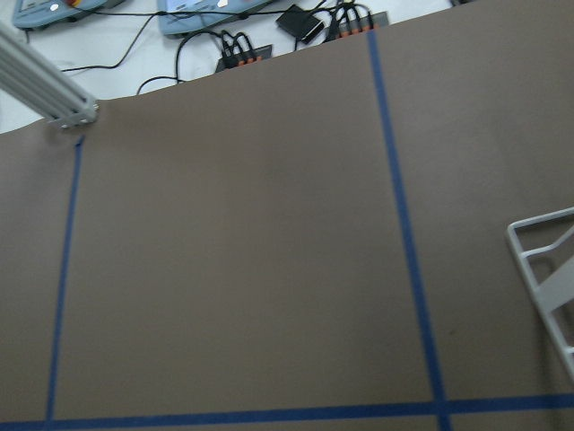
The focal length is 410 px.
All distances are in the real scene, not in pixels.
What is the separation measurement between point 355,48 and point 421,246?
0.245 meters

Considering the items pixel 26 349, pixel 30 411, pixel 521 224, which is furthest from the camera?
pixel 26 349

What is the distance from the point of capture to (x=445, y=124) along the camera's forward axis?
0.413 metres

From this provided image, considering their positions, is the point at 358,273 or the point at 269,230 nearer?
the point at 358,273

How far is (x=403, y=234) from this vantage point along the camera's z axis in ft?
1.273

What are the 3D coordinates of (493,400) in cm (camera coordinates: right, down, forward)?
(16.0, 14.5, 32.2)

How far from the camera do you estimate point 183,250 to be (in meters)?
0.455

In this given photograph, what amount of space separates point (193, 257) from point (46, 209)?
23.7 cm

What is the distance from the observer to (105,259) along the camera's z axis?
0.482m

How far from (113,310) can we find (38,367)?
0.108 meters

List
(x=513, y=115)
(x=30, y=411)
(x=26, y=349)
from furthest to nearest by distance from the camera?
(x=26, y=349)
(x=30, y=411)
(x=513, y=115)

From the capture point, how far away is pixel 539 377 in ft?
1.043

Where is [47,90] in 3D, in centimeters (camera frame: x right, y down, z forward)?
(-29.1, -15.0, 50.1)

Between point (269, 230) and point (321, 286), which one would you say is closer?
point (321, 286)

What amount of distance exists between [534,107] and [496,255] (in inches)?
5.94

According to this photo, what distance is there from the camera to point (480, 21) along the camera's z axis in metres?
0.441

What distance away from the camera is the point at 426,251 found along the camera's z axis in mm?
376

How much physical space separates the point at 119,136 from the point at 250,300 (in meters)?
0.294

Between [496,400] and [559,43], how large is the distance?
0.341m

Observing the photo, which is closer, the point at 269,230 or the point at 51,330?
the point at 269,230

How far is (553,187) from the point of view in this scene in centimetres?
36.2

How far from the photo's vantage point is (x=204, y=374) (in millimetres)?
400

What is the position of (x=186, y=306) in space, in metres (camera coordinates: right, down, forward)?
(-0.106, 0.096, 0.430)
